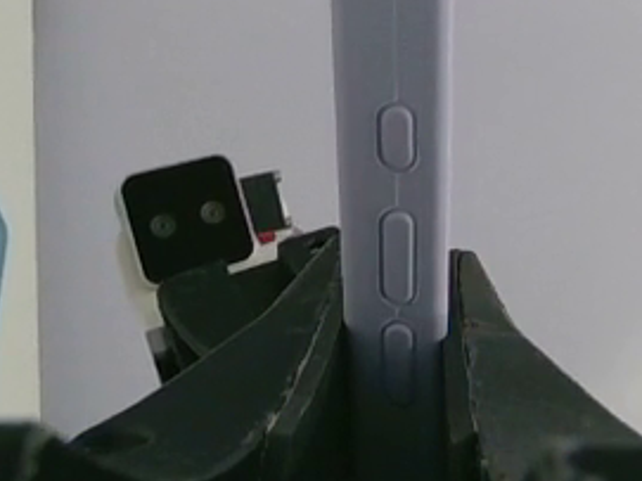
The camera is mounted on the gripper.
From the camera, how far is the spot at x=441, y=375? Reply in plain English.

Somewhere near 0.101 m.

From the camera, how far is the spot at x=515, y=257? Reply in plain English.

Somewhere near 0.921 m.

From the camera, how far is the spot at x=129, y=394? Reply in plain English.

Somewhere near 0.892 m.

From the camera, how far is the spot at x=482, y=403? Reply in plain English.

Somewhere near 0.084 m.

